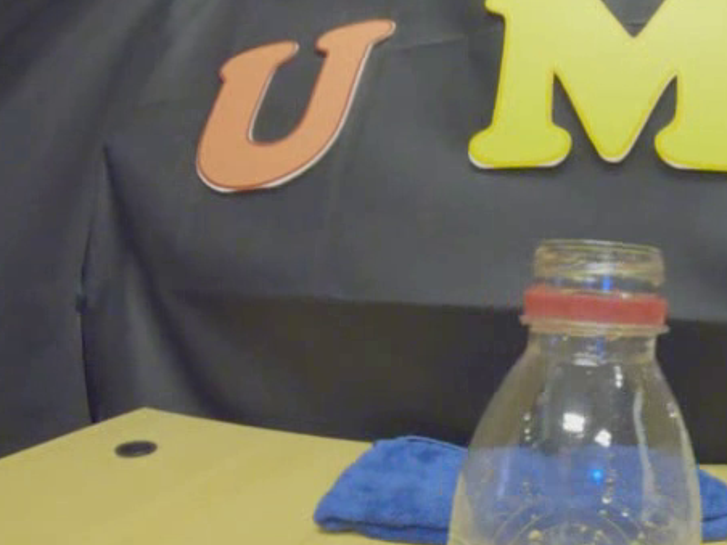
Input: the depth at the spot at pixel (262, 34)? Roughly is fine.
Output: The depth is 867 millimeters.
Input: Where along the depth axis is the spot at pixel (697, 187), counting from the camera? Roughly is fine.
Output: The camera is 436 millimeters from the spot at pixel (697, 187).
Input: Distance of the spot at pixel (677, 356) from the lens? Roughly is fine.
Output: That's 437 millimeters.
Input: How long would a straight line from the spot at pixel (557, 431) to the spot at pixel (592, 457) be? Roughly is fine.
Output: It's about 9 millimeters.
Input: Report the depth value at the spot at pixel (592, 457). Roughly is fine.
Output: Maybe 86 millimeters.
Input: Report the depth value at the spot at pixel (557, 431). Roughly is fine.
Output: Its depth is about 91 millimeters.
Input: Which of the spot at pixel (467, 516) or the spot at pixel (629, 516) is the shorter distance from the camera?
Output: It looks like the spot at pixel (629, 516) is nearer.
